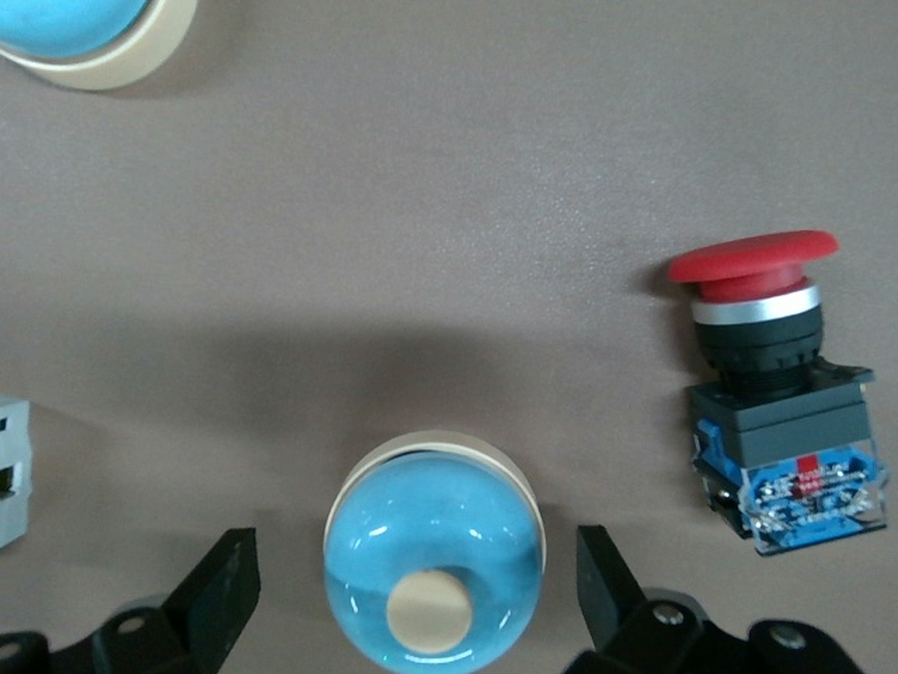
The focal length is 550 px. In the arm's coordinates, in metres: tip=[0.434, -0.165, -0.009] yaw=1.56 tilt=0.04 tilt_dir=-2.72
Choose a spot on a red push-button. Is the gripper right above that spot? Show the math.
Red push-button: pixel (766, 379)
Spot straight below the gripper: (416, 536)
Error right in the picture ≈ 0.090 m
Error up in the picture ≈ 0.051 m
Picture right, in the arm's axes = (cos(yaw), sin(yaw)) = (cos(1.56), sin(1.56)) = (0.011, 1.000)
Picture up, in the arm's axes = (-sin(yaw), cos(yaw)) = (-1.000, 0.011)
Move = error right × picture right + error up × picture up = 0.090 × (0.011, 1.000) + 0.051 × (-1.000, 0.011) = (-0.050, 0.091) m
Target = tip + move = (0.434, -0.165) + (-0.050, 0.091) = (0.384, -0.074) m
Distance to move = √((-0.050)² + 0.091²) = 0.104 m
Lined up (within 0.02 m)? 0.104 ≥ 0.02, so no
